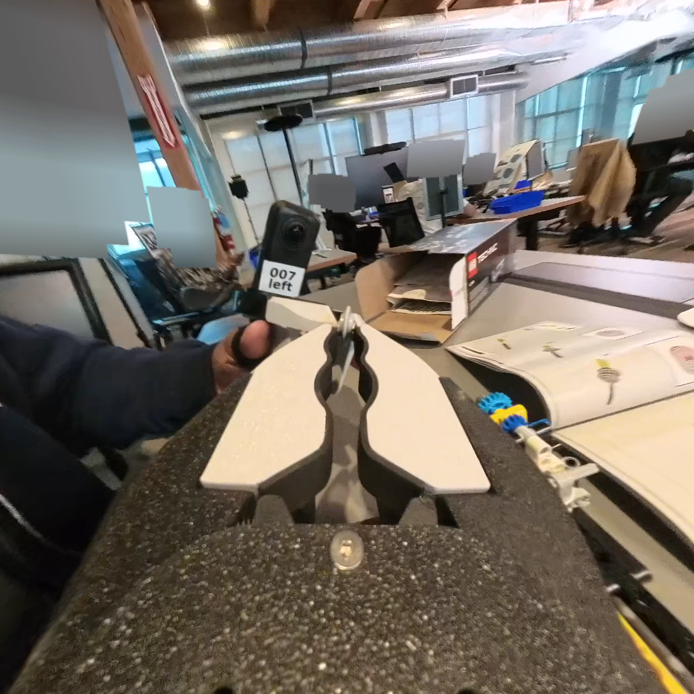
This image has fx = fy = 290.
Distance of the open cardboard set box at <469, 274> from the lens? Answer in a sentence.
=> The open cardboard set box at <469, 274> has a depth from the camera of 0.39 meters.
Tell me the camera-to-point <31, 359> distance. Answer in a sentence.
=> Measured from the camera, point <31, 359> is 0.27 meters away.
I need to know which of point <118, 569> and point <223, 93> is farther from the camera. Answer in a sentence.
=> Of the pair point <118, 569> and point <223, 93>, the one farther out is point <223, 93>.
